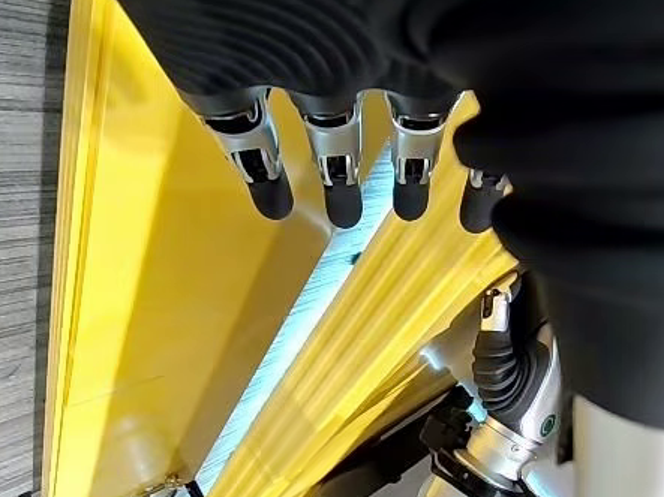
From the viewpoint of this shot, is pixel (275, 303) under 60cm away? True or false?
=> false
From the viewpoint of this shot, is pixel (654, 421) under 3cm away? True or false?
=> false
From the viewpoint of this shot, is pixel (339, 328) under 19cm away? True or false?
=> false
